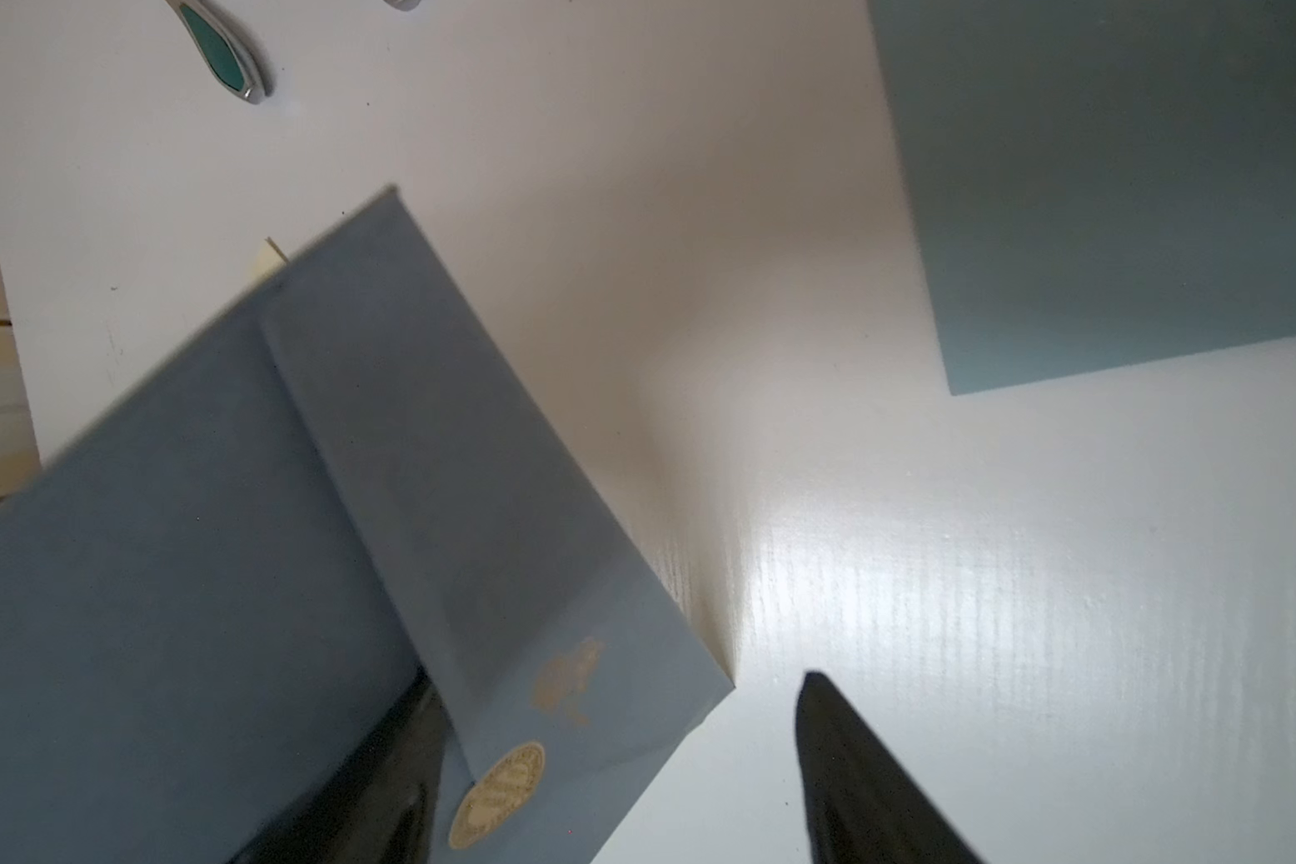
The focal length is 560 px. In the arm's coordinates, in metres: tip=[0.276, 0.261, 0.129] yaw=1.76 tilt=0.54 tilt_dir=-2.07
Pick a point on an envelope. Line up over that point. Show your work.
Envelope: at (147, 596)
Where the gripper would land: (757, 501)
Offset right in the picture: about -0.046 m
Offset up in the picture: about 0.029 m (measured in the arm's xy plane; from this camera angle, the point appears below the landing spot)
Picture right, in the arm's axes = (cos(yaw), sin(yaw)) = (cos(1.76), sin(1.76)) = (-0.188, 0.982)
Picture up, in the arm's axes = (-sin(yaw), cos(yaw)) = (-0.982, -0.188)
Move = offset right * picture right + offset up * picture up = -0.046 * (-0.188, 0.982) + 0.029 * (-0.982, -0.188) = (-0.020, -0.051) m
New position = tip + move = (0.276, 0.261) + (-0.020, -0.051) = (0.256, 0.210) m
Distance to move = sqrt((-0.020)^2 + (-0.051)^2) = 0.055 m
Already lined up (within 0.02 m)? 0.055 >= 0.02, so no
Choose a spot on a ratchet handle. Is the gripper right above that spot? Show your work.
Ratchet handle: at (181, 6)
Where the gripper would land: (757, 501)
Offset right in the picture: about -0.310 m
Offset up in the picture: about 0.214 m
Picture right, in the arm's axes = (cos(yaw), sin(yaw)) = (cos(1.76), sin(1.76)) = (-0.188, 0.982)
Picture up, in the arm's axes = (-sin(yaw), cos(yaw)) = (-0.982, -0.188)
Move = offset right * picture right + offset up * picture up = -0.310 * (-0.188, 0.982) + 0.214 * (-0.982, -0.188) = (-0.152, -0.345) m
New position = tip + move = (0.276, 0.261) + (-0.152, -0.345) = (0.124, -0.084) m
Distance to move = sqrt((-0.152)^2 + (-0.345)^2) = 0.377 m
Lined up (within 0.02 m)? 0.377 >= 0.02, so no
